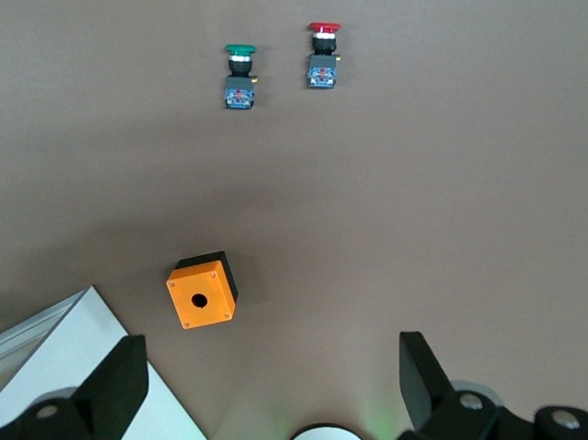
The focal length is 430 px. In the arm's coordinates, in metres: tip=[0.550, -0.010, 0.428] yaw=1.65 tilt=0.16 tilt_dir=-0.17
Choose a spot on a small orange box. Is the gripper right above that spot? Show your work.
Small orange box: at (202, 285)
Where the gripper would land: (303, 141)
Error right in the picture ~ -0.137 m
Error up in the picture ~ -0.185 m
Picture right, in the arm's axes = (cos(yaw), sin(yaw)) = (cos(1.65), sin(1.65)) = (-0.079, 0.997)
Picture up, in the arm's axes = (-sin(yaw), cos(yaw)) = (-0.997, -0.079)
Move = error right * picture right + error up * picture up = -0.137 * (-0.079, 0.997) + (-0.185) * (-0.997, -0.079) = (0.195, -0.122) m
Target = tip + move = (0.550, -0.010) + (0.195, -0.122) = (0.745, -0.132) m
Distance to move = sqrt(0.195**2 + (-0.122)**2) = 0.230 m
Lined up (within 0.02 m)? 0.230 >= 0.02, so no
